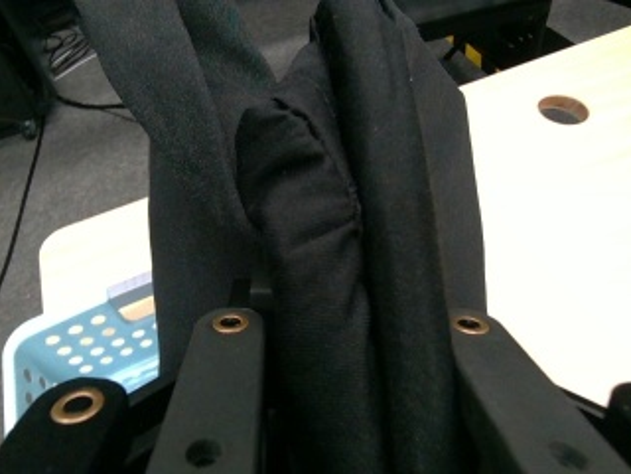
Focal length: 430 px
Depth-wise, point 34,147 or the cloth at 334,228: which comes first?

cloth at 334,228

